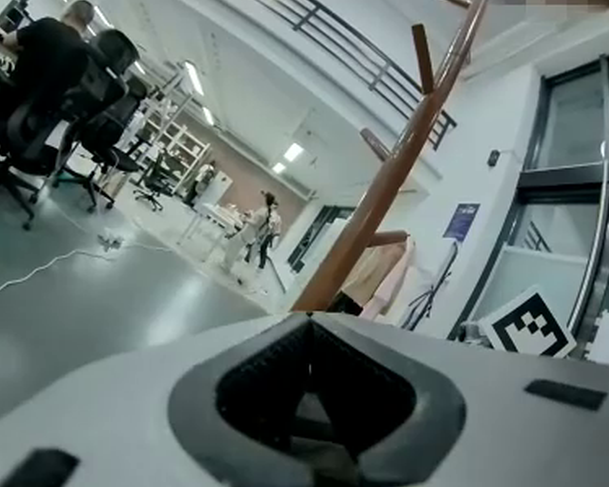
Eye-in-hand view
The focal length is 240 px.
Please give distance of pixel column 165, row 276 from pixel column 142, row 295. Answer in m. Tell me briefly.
0.57 m or so.

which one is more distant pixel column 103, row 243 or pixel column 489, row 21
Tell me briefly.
Farther: pixel column 489, row 21

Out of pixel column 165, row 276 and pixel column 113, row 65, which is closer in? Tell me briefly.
Pixel column 113, row 65, I think.

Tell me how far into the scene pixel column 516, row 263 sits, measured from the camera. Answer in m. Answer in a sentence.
The camera is 1.92 m from pixel column 516, row 263.

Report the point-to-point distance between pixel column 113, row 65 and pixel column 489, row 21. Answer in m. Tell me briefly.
Around 4.85 m.

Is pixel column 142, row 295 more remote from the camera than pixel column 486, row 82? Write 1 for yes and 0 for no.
0

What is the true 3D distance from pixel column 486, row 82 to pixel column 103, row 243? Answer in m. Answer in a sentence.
It's about 5.40 m.

